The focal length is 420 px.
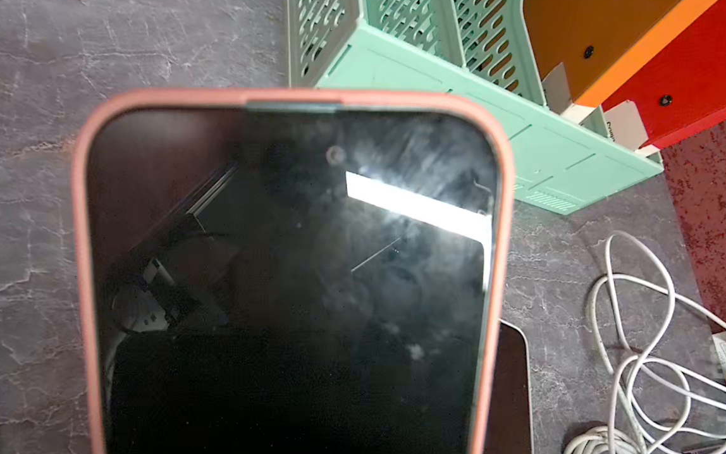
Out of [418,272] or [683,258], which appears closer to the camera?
[418,272]

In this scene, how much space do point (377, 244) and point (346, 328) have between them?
15 millimetres

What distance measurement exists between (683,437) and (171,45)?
57.5 cm

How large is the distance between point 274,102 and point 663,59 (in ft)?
1.377

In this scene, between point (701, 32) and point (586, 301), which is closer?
point (701, 32)

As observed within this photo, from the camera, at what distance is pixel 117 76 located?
0.248m

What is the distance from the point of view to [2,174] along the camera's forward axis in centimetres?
18.9

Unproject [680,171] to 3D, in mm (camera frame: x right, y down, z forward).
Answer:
(471, -71, 760)

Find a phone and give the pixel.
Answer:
(286, 327)

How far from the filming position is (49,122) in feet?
0.699

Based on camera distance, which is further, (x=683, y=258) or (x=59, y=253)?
(x=683, y=258)

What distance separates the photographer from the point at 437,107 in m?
0.080

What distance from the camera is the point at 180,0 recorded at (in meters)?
0.299

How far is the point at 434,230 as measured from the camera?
81 millimetres

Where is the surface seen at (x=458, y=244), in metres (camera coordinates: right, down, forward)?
(0.016, 0.003, 0.082)

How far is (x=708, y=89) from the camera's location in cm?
38.2

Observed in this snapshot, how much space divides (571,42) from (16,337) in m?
0.403

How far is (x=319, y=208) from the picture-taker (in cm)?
7.6
